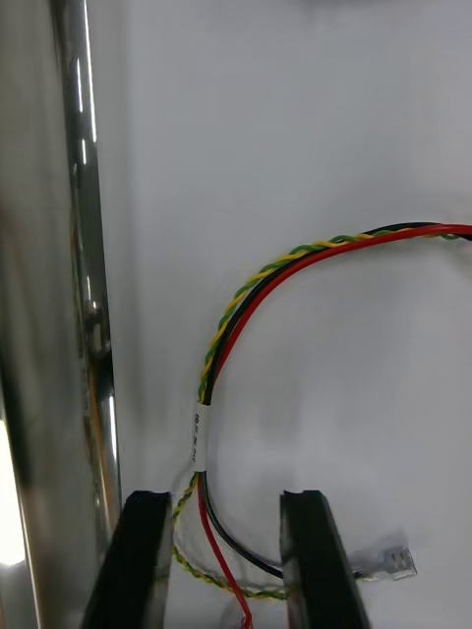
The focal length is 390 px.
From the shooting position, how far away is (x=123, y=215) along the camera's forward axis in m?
0.10

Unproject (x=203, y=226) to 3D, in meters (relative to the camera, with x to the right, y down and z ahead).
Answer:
(-0.006, -0.023, 0.102)

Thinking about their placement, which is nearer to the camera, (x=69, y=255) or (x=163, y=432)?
(x=69, y=255)

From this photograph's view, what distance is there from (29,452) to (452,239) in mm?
119

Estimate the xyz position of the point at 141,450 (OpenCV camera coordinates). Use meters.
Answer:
(-0.027, 0.043, 0.123)

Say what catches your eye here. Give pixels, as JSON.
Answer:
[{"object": "cable", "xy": [247, 306]}]

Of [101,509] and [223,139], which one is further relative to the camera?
[101,509]

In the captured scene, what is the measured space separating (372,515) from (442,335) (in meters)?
0.06

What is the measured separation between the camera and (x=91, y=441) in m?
0.12

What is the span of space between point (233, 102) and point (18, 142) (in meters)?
0.05

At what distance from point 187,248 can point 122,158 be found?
0.092 ft

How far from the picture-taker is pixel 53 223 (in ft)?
0.31

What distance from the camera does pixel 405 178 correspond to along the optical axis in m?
0.10

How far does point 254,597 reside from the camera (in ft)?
0.44

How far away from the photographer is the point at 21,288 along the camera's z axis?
0.289 ft

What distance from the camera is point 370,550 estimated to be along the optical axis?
126 millimetres

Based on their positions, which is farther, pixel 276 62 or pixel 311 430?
pixel 311 430

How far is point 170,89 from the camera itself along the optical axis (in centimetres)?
9.4
